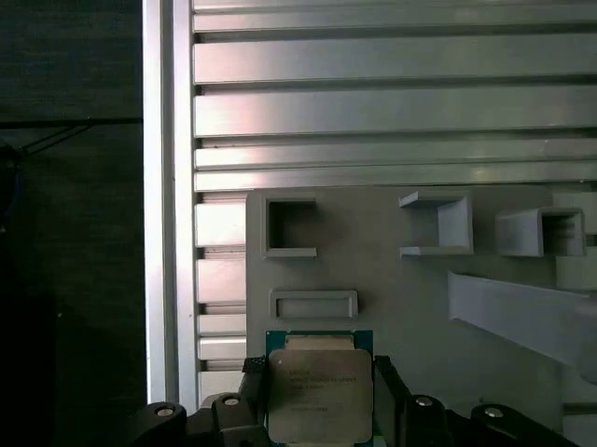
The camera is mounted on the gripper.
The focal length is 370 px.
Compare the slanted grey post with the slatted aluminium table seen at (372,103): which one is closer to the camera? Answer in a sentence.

Looking at the slanted grey post and the slatted aluminium table, what sits nearer the lens is the slanted grey post.

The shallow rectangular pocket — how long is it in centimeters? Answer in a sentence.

Measured along its longest side, the shallow rectangular pocket is about 5.7 centimetres.

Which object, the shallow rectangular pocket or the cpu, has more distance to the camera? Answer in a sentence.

Given the shallow rectangular pocket and the cpu, the farther one from the lens is the shallow rectangular pocket.

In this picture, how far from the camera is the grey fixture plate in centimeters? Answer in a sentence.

The distance from the camera to the grey fixture plate is 25.8 centimetres.

